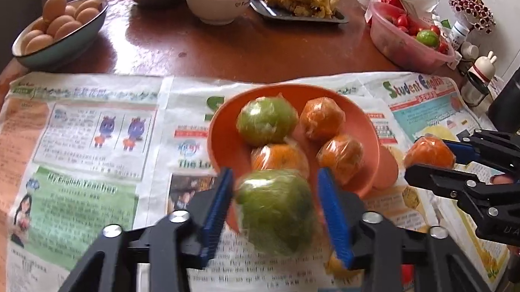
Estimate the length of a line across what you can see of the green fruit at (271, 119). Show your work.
Physical size ≈ 5.3 cm
Edge pixels: (236, 125), (298, 115)
Size in pixels = √((298 - 236)² + (125 - 115)²) = 63 px
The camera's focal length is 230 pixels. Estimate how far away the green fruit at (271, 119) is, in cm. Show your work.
Distance from the camera = focal length × physical size / size in pixels = 230 × 5.3 / 63 = 19.3 cm
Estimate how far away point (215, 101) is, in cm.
23.2
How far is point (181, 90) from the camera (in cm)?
22.9
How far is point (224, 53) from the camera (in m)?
0.31
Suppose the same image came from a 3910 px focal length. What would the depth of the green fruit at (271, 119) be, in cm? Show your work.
Distance from the camera = focal length × physical size / size in pixels = 3910 × 5.3 / 63 = 328.9 cm
